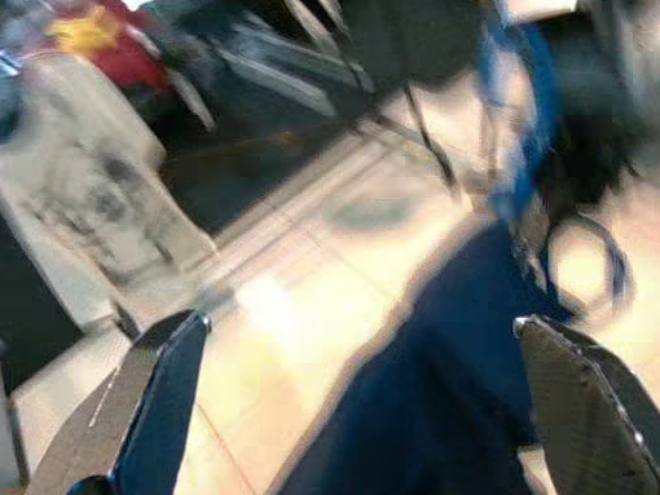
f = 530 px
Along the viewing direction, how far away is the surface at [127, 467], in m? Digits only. 0.068
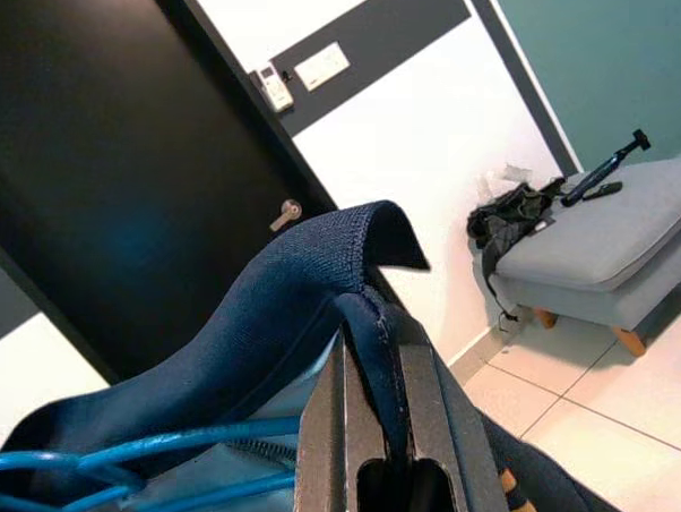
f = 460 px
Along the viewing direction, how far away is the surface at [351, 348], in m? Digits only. 0.084
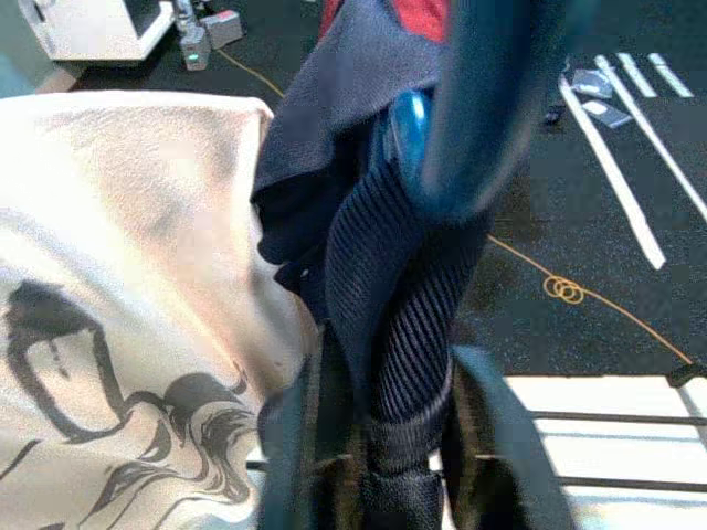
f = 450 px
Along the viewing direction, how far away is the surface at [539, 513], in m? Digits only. 0.060
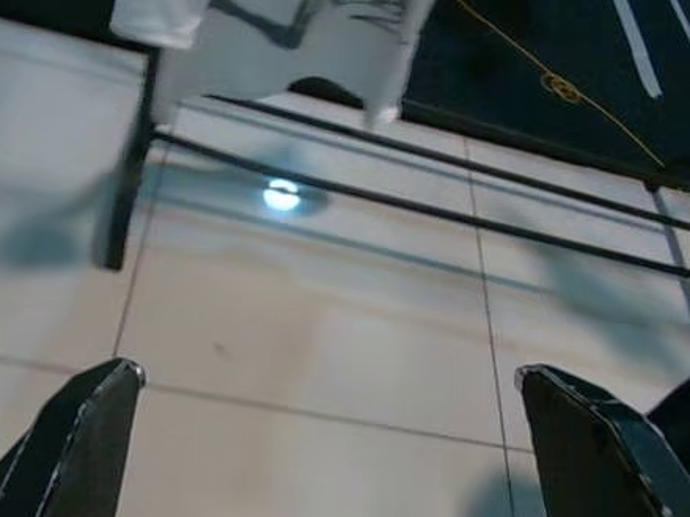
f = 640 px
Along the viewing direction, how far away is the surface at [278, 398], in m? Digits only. 0.771
